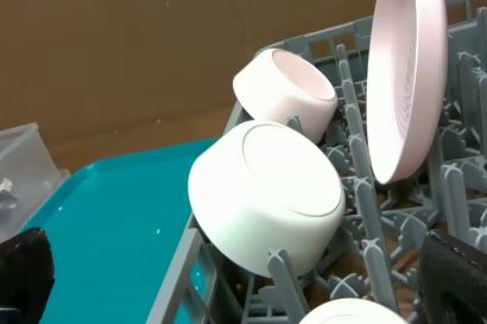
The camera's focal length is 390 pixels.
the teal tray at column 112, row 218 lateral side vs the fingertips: Left
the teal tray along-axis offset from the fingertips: 11.9 in
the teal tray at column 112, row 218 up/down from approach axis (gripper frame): 9.8 in down
